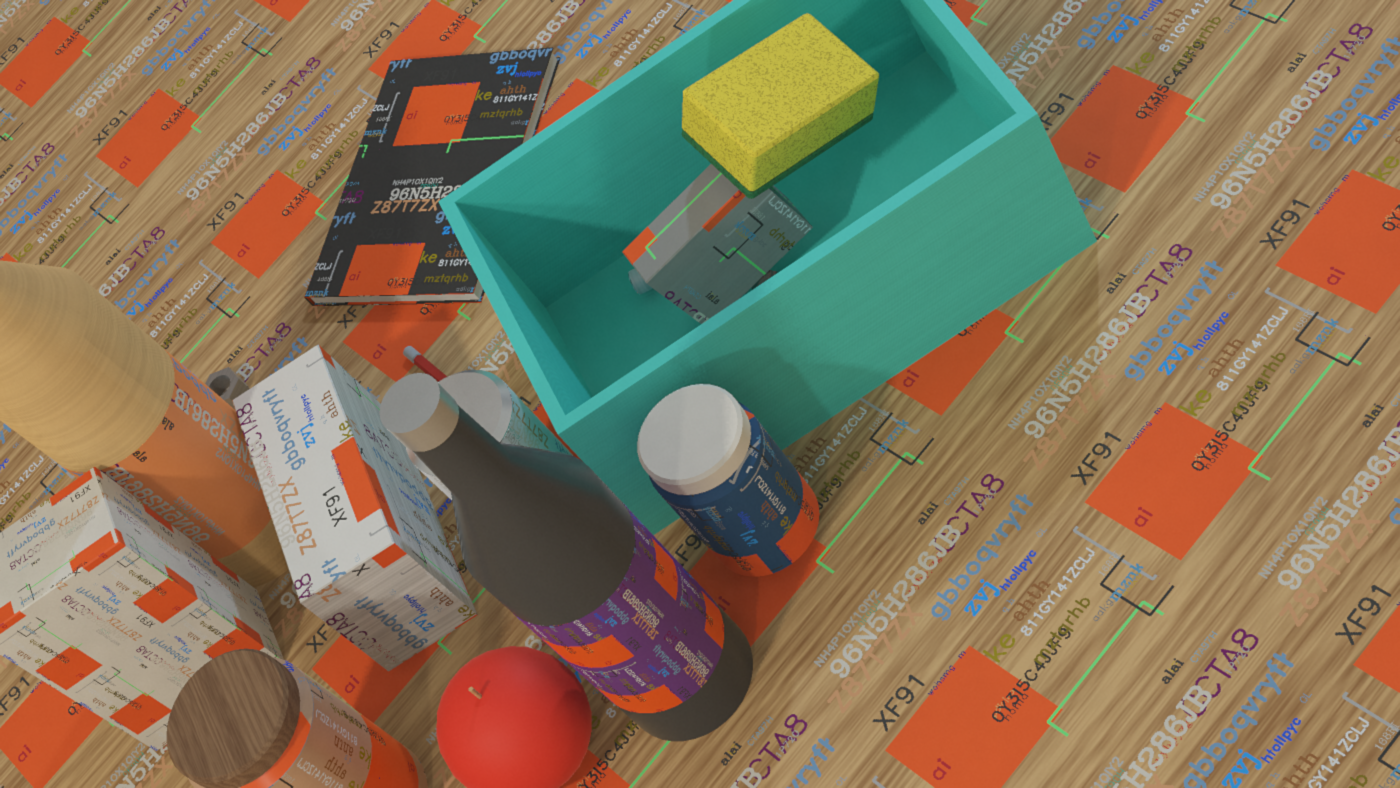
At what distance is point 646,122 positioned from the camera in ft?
4.180

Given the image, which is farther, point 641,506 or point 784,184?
point 784,184

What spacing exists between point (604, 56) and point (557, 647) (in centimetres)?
51.6

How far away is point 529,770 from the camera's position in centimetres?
112.0

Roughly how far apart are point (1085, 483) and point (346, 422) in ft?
1.374

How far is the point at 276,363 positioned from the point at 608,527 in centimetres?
47.7

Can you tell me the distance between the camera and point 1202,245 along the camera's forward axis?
117.7 centimetres

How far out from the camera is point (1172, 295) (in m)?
1.169

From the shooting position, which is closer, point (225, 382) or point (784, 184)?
point (784, 184)

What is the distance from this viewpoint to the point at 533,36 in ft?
4.867

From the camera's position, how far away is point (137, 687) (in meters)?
1.251

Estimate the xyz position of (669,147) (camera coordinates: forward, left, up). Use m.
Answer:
(1.295, 0.018, 0.148)

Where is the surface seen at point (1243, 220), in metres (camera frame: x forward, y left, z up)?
(1.174, -0.296, 0.094)

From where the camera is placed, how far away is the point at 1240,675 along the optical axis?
1.044 meters

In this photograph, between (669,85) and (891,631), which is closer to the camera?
(891,631)

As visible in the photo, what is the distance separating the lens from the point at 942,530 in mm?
1153

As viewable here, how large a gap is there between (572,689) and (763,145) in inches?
12.14
